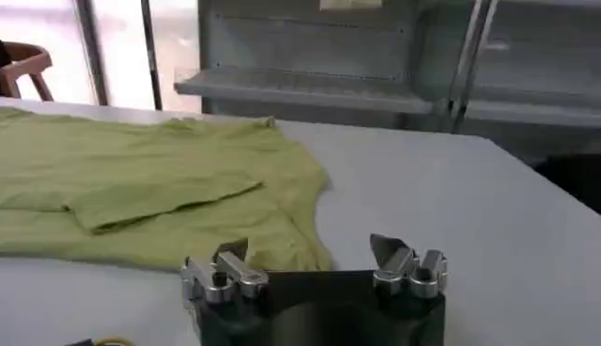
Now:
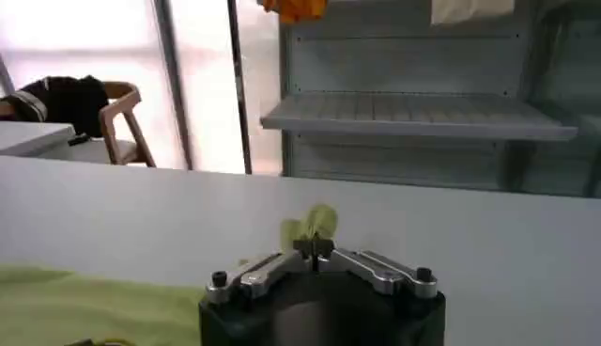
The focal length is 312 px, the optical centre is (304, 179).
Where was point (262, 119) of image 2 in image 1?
[176, 85]
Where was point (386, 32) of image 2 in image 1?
[296, 17]
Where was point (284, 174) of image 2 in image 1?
hidden
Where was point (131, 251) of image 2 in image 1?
[24, 143]
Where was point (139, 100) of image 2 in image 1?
[50, 64]
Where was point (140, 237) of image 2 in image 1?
[33, 137]
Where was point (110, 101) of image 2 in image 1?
[13, 60]
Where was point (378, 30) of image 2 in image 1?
[289, 14]
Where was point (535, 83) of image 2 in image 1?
[415, 71]
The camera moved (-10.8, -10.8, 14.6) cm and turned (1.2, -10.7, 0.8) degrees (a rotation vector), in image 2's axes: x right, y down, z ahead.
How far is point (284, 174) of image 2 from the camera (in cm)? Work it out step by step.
Match in image 1: hidden, so can't triangulate
Depth ≈ 147.5 cm
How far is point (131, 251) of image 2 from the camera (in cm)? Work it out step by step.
Match in image 1: (24, 143)
Lens distortion: small
Corrected for the turn = (24, 143) rotated by (-1.2, 10.7, -0.8) degrees = (115, 157)
Shift in y = 157 − 251 = -94 px
Pixels from centre = 157 − 179 = -22 px
Depth = (focal length × move down − pixels from centre × move ahead) / shift = (312 × (-10.8) − (-22) × 14.6) / (-94) = (-3369.6 − (-321.2)) / (-94) = -3048.4 / (-94) = 32.4 cm
